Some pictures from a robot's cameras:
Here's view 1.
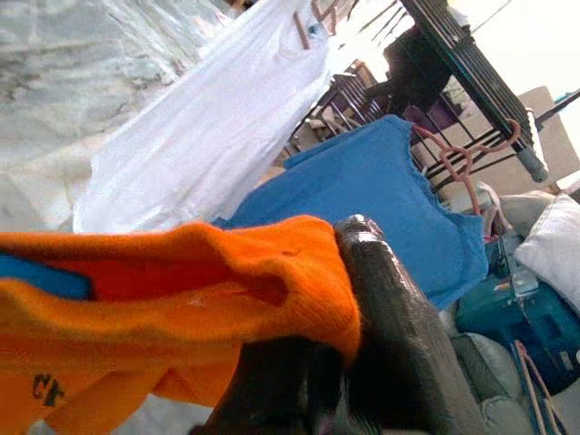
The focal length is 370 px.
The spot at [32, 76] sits 100.9 cm from the camera.
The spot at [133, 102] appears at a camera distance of 123.3 cm.
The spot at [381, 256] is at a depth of 6.8 cm.
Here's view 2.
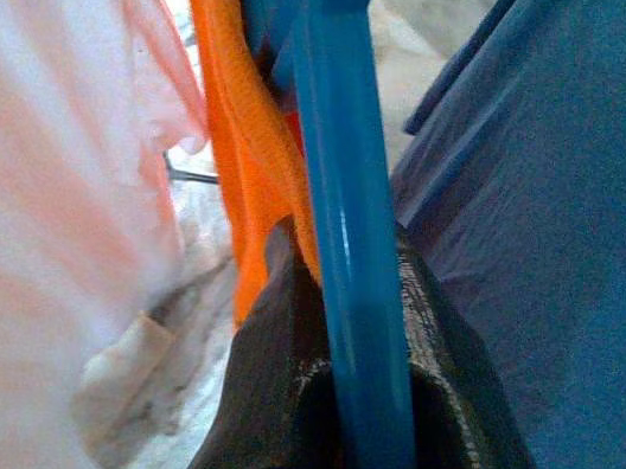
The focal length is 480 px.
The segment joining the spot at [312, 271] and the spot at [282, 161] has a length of 1.7 cm.
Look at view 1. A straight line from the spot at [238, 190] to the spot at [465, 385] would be 58.0 cm long.
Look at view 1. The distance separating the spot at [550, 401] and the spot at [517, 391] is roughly 6.2 cm.
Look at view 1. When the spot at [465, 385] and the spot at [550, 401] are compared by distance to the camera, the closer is the spot at [465, 385].
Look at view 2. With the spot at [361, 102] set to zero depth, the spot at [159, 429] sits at 64.1 cm.
